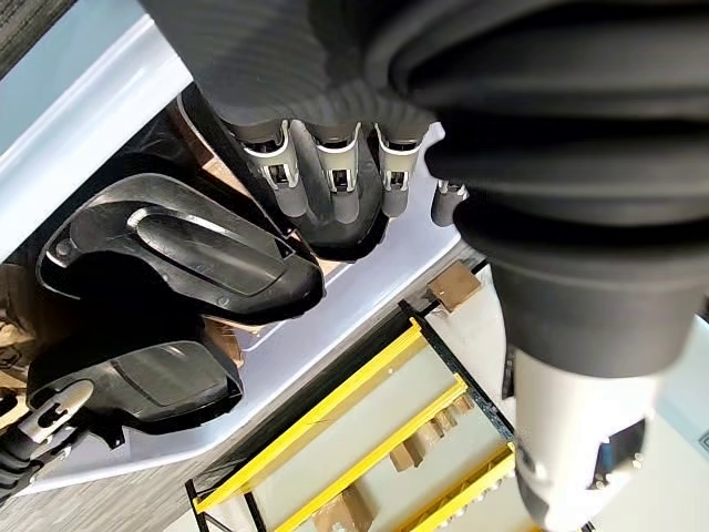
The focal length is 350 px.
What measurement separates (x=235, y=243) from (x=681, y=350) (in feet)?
1.20

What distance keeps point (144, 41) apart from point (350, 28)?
0.17 metres

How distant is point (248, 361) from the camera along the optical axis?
0.53 meters

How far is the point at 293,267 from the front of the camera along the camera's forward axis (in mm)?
433

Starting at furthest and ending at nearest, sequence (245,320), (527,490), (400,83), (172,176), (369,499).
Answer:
(369,499) > (245,320) > (172,176) > (527,490) > (400,83)

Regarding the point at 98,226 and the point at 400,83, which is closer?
the point at 400,83

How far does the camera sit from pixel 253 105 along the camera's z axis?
3.39 inches

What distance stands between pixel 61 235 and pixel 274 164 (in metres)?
0.26

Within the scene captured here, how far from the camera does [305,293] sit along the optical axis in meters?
0.48

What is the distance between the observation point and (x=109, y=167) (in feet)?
0.88

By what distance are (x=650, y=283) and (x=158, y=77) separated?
0.23m

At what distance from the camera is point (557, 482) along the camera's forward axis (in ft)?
0.26

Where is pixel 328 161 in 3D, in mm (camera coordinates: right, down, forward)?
(-13, -51, 140)

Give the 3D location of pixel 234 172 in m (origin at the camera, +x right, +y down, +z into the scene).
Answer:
(-0.115, -0.104, 0.316)

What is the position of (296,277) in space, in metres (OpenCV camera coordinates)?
(-0.085, -0.012, 0.449)

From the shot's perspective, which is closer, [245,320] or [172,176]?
[172,176]

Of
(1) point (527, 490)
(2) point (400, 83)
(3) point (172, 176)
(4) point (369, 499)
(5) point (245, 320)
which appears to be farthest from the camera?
(4) point (369, 499)

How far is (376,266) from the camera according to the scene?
0.51 meters

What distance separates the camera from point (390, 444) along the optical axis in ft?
4.34

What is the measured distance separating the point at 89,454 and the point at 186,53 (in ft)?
1.39

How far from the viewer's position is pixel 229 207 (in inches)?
13.13

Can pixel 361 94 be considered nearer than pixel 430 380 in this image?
Yes
